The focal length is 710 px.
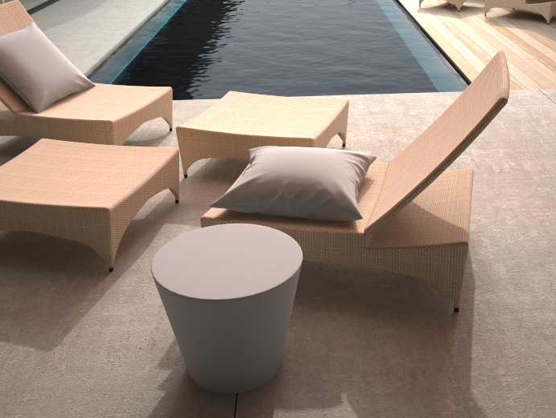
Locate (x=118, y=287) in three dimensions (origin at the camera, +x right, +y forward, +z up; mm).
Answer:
(-637, 2910, -305)

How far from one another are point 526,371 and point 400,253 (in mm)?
567

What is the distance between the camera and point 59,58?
4.41 metres

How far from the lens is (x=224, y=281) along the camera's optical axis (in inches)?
84.8

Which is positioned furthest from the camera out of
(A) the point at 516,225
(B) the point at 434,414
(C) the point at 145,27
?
(C) the point at 145,27

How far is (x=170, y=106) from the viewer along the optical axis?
4.50 metres

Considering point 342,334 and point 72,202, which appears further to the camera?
point 72,202

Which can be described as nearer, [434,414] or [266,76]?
[434,414]

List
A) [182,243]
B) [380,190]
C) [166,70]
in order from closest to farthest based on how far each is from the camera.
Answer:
[182,243] → [380,190] → [166,70]

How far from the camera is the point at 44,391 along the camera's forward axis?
2.37 m

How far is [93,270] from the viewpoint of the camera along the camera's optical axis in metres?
3.04

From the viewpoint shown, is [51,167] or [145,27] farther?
[145,27]

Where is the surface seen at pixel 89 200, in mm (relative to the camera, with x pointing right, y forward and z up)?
(-782, 2983, 38)

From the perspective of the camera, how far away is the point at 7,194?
3.09 metres

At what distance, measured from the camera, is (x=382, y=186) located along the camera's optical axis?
2.97 m

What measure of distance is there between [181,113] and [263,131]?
141cm

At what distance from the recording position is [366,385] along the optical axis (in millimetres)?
2314

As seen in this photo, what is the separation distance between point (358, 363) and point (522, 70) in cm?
515

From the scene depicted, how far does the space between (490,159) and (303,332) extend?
189cm

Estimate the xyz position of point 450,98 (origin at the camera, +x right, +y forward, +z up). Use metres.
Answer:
(1.24, 5.00, 0.79)

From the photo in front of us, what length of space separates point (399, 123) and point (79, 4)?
850 cm

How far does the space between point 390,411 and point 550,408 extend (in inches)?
18.8

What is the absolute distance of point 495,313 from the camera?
2.62 m
